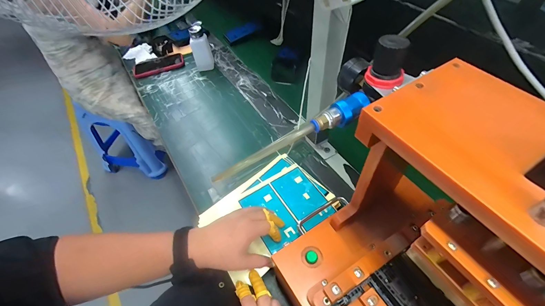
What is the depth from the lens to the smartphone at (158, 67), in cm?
86.6
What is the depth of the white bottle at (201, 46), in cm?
80.2
